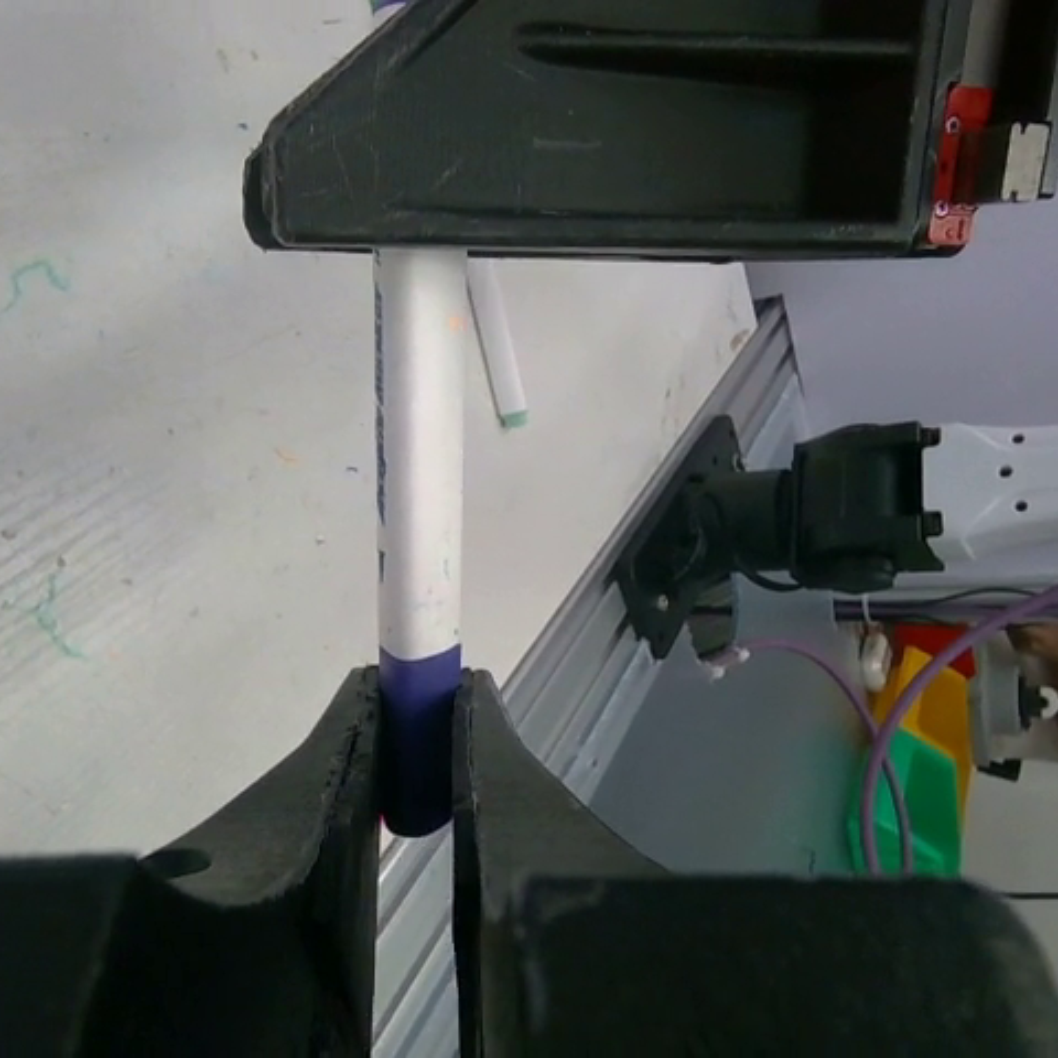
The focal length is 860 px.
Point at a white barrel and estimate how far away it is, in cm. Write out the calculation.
Position in the image: (419, 463)
Edge pixels: (422, 249), (427, 657)
Size in pixels = sqrt((427 - 422)^2 + (657 - 249)^2) = 408 px
Actual size: about 5.7 cm
Distance from the camera = focal length * actual size / size in pixels = 860 * 5.7 / 408 = 12.0 cm
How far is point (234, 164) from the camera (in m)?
0.282
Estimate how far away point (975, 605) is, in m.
0.779
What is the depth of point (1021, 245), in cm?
63.2
